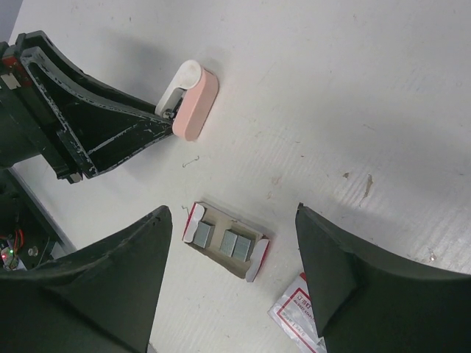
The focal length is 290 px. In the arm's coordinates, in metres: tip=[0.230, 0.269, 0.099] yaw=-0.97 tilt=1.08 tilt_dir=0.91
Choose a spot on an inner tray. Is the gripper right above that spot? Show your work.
Inner tray: at (219, 259)
Where the gripper would land: (288, 212)
Gap right in the image ≈ -0.061 m
Gap up in the image ≈ -0.041 m
Image right, in the arm's axes = (cos(yaw), sin(yaw)) = (cos(-0.97), sin(-0.97)) = (0.565, -0.825)
Image up, in the arm's axes = (-sin(yaw), cos(yaw)) = (0.825, 0.565)
Move = gap right · image right + gap up · image up = -0.061 · (0.565, -0.825) + (-0.041) · (0.825, 0.565) = (-0.068, 0.027) m
Goal = tip + move = (0.230, 0.269) + (-0.068, 0.027) = (0.162, 0.296) m
Length of the move = √((-0.068)² + 0.027²) = 0.073 m
Lined up (within 0.02 m)? 0.073 ≥ 0.02, so no
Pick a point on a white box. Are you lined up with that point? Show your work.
White box: at (296, 315)
Where the gripper would land: (288, 212)
Gap right in the image ≈ 0.010 m
Gap up in the image ≈ -0.071 m
Image right, in the arm's axes = (cos(yaw), sin(yaw)) = (cos(-0.97), sin(-0.97)) = (0.565, -0.825)
Image up, in the arm's axes = (-sin(yaw), cos(yaw)) = (0.825, 0.565)
Move = gap right · image right + gap up · image up = 0.010 · (0.565, -0.825) + (-0.071) · (0.825, 0.565) = (-0.053, -0.048) m
Goal = tip + move = (0.230, 0.269) + (-0.053, -0.048) = (0.177, 0.221) m
Length of the move = √((-0.053)² + (-0.048)²) = 0.072 m
Lined up (within 0.02 m)? 0.072 ≥ 0.02, so no
